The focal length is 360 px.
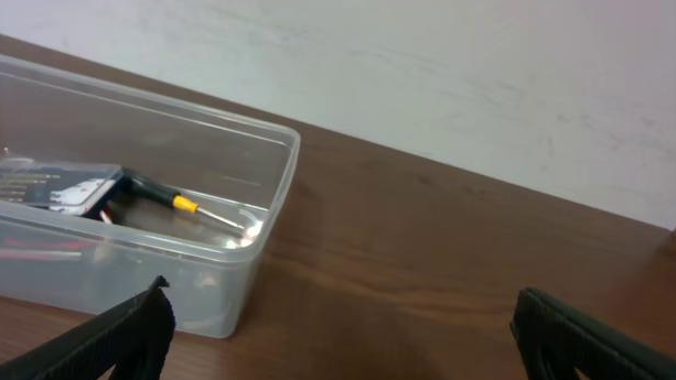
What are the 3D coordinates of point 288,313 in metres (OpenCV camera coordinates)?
(-0.040, 0.101, 0.292)

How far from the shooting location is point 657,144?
551 mm

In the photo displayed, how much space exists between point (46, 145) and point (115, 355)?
1.266 feet

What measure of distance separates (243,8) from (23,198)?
376 mm

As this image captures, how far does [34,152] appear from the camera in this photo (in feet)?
1.191

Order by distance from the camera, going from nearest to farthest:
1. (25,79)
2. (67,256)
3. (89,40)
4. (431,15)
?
(67,256)
(25,79)
(431,15)
(89,40)

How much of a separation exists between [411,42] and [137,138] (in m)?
0.379

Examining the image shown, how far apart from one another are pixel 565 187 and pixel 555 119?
13.1cm

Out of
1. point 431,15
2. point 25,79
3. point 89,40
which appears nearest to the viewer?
point 25,79

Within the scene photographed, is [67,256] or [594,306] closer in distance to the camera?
[67,256]

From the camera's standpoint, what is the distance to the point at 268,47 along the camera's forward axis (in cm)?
54.4

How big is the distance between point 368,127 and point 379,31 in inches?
5.83

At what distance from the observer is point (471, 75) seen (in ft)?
1.729

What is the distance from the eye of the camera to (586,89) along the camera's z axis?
1.712ft

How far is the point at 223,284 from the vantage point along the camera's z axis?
21.6 cm

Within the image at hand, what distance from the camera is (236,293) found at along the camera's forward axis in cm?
22.9

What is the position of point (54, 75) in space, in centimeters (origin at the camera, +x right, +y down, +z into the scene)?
(-25.6, -10.4, 32.0)

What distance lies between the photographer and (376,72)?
0.539 meters

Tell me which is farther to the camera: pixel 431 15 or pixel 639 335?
pixel 431 15

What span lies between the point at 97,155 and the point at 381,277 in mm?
314

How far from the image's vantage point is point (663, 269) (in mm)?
498

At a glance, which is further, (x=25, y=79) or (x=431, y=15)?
(x=431, y=15)

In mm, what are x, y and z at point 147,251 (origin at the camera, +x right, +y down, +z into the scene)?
(-106, 34, 198)
